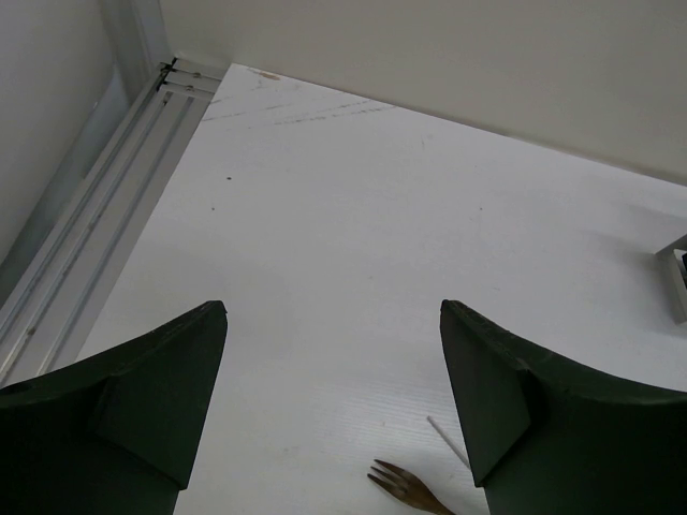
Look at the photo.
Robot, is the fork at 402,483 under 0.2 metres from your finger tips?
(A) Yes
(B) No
B

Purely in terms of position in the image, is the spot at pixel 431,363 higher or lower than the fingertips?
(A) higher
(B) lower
B

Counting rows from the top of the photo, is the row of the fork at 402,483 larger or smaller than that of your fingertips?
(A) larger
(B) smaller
A

